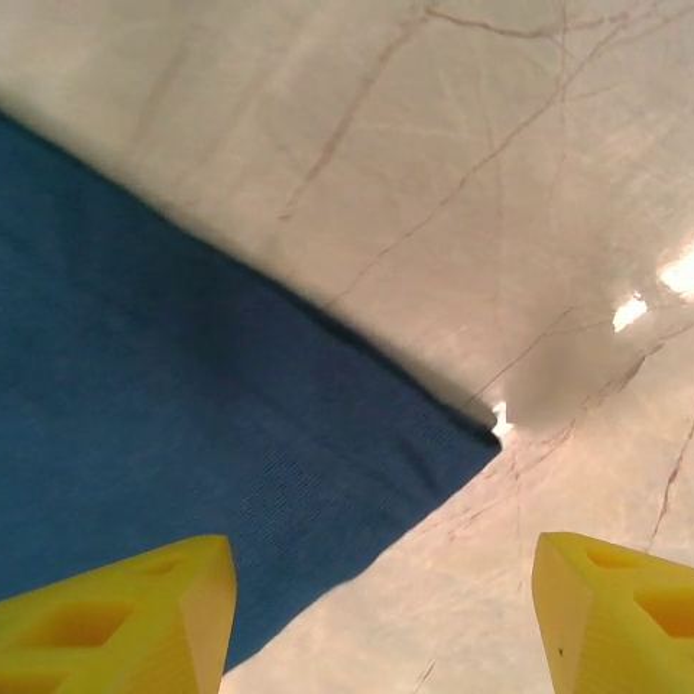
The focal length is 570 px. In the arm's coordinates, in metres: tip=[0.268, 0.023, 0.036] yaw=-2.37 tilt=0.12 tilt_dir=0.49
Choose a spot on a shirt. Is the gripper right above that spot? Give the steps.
Shirt: pixel (104, 433)
Where the gripper would land: (393, 476)
Offset right in the picture ~ -0.062 m
Offset up in the picture ~ 0.006 m
Picture right, in the arm's axes = (cos(yaw), sin(yaw)) = (cos(-2.37), sin(-2.37)) = (-0.717, -0.697)
Picture up, in the arm's axes = (-sin(yaw), cos(yaw)) = (0.697, -0.717)
Move = offset right * picture right + offset up * picture up = -0.062 * (-0.717, -0.697) + 0.006 * (0.697, -0.717) = (0.049, 0.039) m
Goal = tip + move = (0.268, 0.023) + (0.049, 0.039) = (0.317, 0.062) m
Length of the move = sqrt(0.049**2 + 0.039**2) = 0.063 m
Lined up (within 0.02 m)? 0.063 >= 0.02, so no
